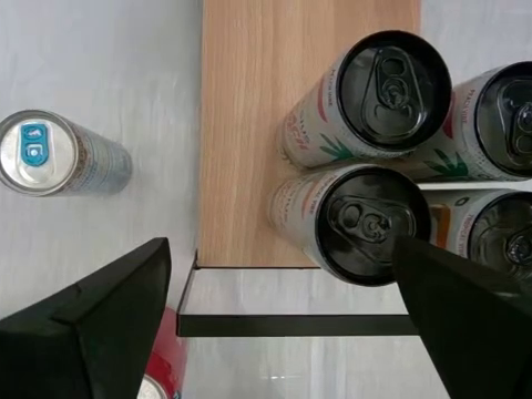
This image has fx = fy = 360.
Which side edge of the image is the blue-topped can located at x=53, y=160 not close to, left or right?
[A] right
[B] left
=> [A]
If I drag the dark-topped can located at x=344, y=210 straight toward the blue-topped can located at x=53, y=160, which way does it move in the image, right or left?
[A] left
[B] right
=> [A]
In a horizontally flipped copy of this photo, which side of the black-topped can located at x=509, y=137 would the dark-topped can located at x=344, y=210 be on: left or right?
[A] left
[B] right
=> [B]
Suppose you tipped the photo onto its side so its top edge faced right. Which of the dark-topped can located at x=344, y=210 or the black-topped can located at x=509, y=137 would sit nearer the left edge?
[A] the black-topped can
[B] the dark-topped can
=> [B]
